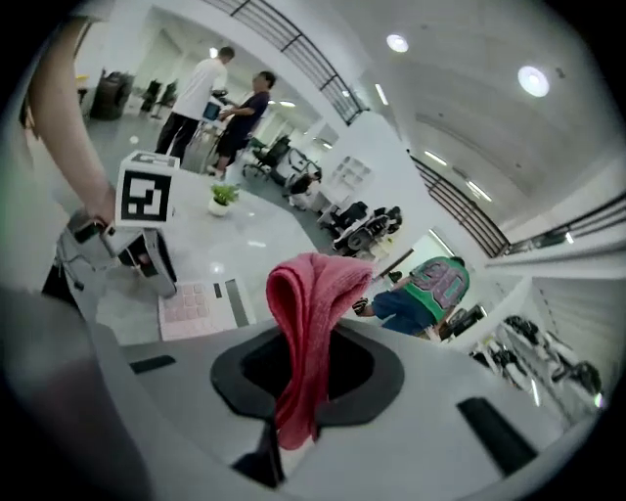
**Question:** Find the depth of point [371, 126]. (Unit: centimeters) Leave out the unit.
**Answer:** 331

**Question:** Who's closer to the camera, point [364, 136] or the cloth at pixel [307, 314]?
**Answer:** cloth at pixel [307, 314]

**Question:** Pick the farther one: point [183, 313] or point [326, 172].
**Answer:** point [326, 172]

